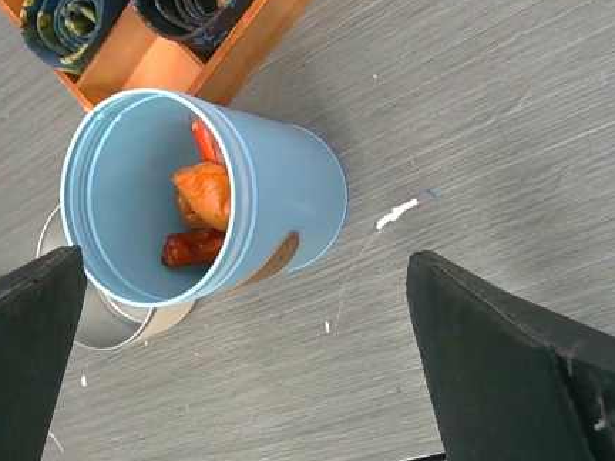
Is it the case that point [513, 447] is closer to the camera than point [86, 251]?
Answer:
yes
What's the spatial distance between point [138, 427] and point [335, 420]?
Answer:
17.3 centimeters
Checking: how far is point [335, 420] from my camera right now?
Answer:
39.5 centimeters
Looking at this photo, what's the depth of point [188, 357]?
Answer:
43.8 centimeters
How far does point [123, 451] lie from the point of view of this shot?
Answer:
46.7 centimeters
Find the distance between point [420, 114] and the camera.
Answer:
36.2 centimeters
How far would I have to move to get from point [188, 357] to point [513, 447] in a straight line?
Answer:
37.2 centimeters
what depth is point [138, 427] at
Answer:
45.9 centimeters
